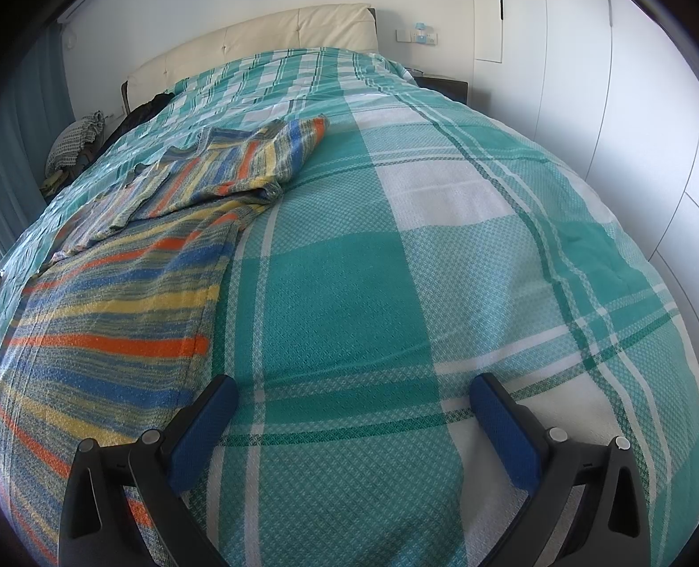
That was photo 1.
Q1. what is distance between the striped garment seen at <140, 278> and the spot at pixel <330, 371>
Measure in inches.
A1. 5.4

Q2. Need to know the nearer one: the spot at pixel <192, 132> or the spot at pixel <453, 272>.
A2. spot at pixel <453, 272>

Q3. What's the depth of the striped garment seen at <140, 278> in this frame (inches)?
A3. 5.4

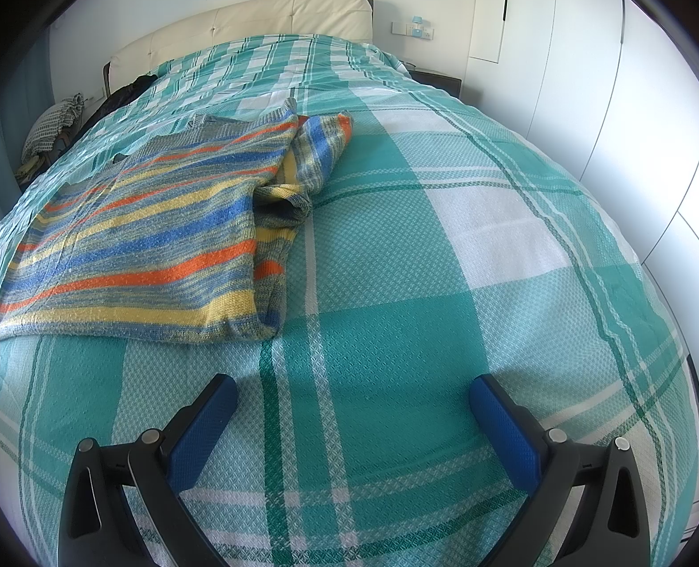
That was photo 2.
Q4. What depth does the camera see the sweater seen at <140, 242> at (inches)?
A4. 4.8

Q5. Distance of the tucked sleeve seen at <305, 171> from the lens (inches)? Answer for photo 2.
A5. 6.6

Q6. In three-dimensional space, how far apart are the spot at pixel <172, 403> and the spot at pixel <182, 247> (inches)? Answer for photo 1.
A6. 4.0

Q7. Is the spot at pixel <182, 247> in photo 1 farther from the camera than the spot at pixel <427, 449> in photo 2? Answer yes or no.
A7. Yes.

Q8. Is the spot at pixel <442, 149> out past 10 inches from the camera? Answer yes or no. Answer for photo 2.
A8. No.

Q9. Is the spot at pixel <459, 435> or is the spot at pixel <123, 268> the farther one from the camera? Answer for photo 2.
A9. spot at pixel <123, 268>

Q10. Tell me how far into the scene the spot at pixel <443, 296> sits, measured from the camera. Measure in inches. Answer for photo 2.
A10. 4.4

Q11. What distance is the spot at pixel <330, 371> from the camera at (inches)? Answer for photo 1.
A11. 3.7

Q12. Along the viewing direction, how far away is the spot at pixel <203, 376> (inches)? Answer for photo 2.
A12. 3.7

